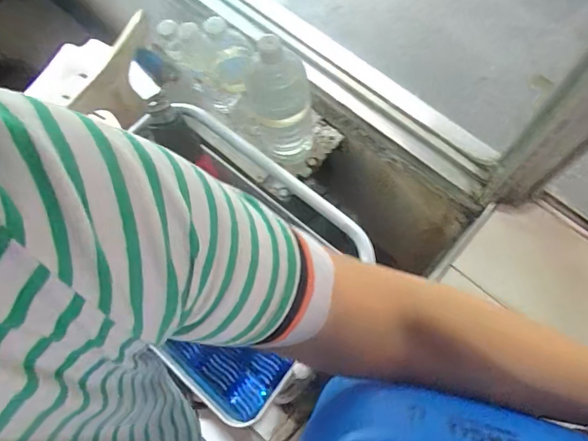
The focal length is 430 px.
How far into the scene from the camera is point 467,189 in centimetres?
70.8

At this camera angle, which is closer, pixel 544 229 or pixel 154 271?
pixel 154 271

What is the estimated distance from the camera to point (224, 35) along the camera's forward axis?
597mm

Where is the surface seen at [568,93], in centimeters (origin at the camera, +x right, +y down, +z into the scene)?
(28.7, -13.3, 41.9)

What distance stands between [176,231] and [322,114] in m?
0.68

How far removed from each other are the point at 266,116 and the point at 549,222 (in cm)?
44.9

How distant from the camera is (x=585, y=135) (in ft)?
1.43

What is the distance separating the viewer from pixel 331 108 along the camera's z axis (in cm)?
80.6

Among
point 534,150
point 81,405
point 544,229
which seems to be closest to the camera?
point 81,405

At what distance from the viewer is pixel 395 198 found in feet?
2.81

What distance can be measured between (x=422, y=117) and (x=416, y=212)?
7.35 inches

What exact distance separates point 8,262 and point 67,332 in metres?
0.04

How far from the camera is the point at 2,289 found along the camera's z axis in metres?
0.15

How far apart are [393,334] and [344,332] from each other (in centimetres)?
3.3

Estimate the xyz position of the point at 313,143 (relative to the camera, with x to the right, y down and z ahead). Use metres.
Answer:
(0.039, -0.147, 0.806)

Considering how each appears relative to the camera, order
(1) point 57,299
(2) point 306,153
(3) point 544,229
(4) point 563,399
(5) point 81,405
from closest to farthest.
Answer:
(1) point 57,299, (5) point 81,405, (4) point 563,399, (3) point 544,229, (2) point 306,153

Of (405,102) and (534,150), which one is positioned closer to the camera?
(534,150)

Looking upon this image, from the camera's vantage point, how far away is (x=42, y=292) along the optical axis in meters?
0.16

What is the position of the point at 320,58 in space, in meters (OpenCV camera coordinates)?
(0.052, -0.310, 0.803)

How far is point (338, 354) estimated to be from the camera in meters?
0.29

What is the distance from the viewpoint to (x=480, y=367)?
28.2 centimetres

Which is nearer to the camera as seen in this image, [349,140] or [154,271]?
[154,271]

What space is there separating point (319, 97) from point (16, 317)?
2.357 ft
